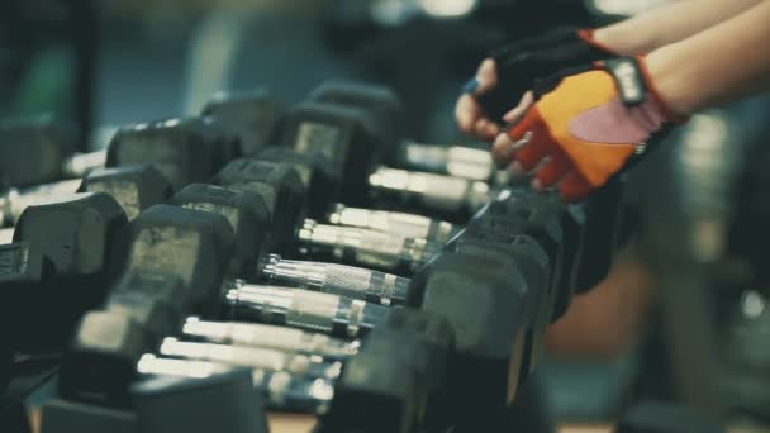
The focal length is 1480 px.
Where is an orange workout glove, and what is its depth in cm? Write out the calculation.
Position in the image: (589, 124)
Opposite edges: (524, 169), (651, 82)
Size in the image = √((651 − 524)² + (169 − 82)²) = 154 px
Real size ≈ 13.2 cm
Distance from the camera = focal length × real size ÷ size in the image = 1480 × 13.2 ÷ 154 = 126.9 cm
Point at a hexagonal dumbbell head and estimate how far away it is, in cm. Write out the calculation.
Position in the image: (478, 326)
Opposite edges: (464, 255), (494, 409)
Size in the image = √((494 − 464)² + (409 − 255)²) = 157 px
Real size ≈ 12.1 cm
Distance from the camera = focal length × real size ÷ size in the image = 1480 × 12.1 ÷ 157 = 114.1 cm
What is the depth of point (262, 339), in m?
1.146
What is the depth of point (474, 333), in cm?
113.3
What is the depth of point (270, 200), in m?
1.286
